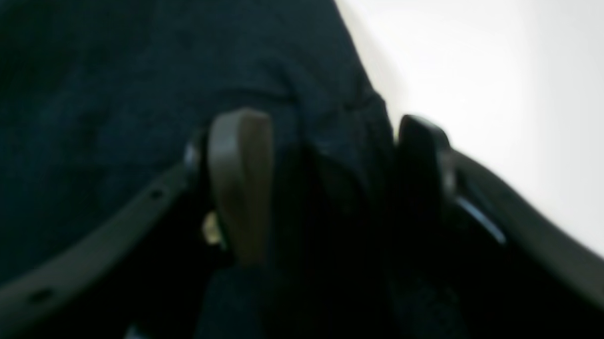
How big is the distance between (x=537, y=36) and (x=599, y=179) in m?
0.05

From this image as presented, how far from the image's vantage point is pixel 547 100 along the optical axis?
100mm

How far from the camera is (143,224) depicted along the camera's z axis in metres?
0.07

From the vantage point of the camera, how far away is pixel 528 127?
10.0 cm

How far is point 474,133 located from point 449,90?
0.051ft

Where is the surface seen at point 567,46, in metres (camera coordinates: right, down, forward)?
(0.079, -0.037, 0.101)

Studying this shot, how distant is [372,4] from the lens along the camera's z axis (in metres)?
0.12

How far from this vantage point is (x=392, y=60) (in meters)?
0.11

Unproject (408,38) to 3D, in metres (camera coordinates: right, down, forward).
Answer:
(0.034, -0.042, 0.114)

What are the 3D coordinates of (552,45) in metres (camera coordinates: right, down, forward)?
(0.075, -0.037, 0.102)

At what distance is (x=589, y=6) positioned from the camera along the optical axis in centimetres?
10.2

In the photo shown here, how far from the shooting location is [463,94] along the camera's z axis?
0.11 metres

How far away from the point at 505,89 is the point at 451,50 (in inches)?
0.80

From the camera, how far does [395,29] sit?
116mm

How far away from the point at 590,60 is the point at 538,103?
2.0 cm

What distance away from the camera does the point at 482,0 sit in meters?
0.11

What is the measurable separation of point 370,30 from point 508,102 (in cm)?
4.9
